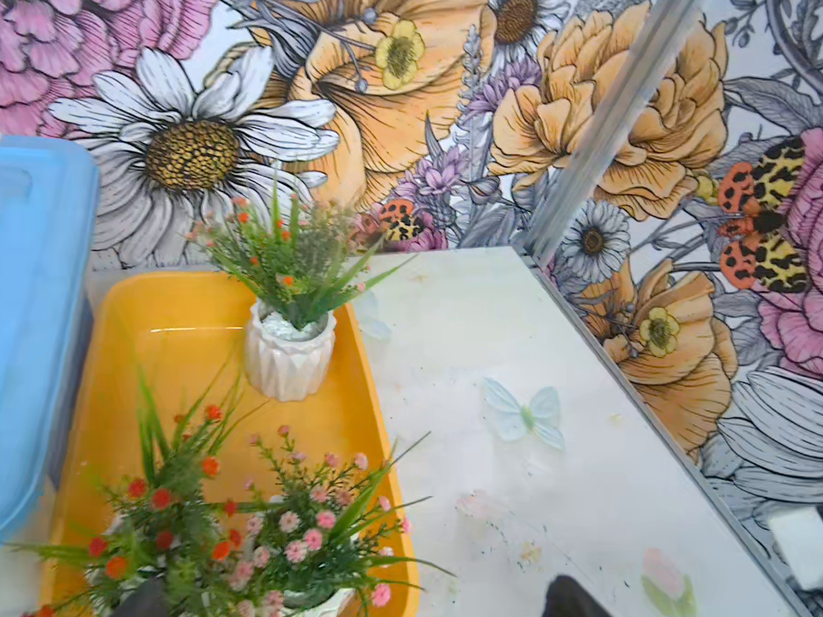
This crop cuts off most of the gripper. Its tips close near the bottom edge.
How far back from the lens is the potted gypsophila at pixel (287, 253)?
0.421 metres
How far back from the lens is the pot at pixel (287, 356)?
0.451 metres
How far left or right of the fingertips is the pot at pixel (287, 356)?
left 0.073 metres
left shift needed to align gripper with the potted gypsophila at pixel (287, 253)? Answer yes or no.
yes
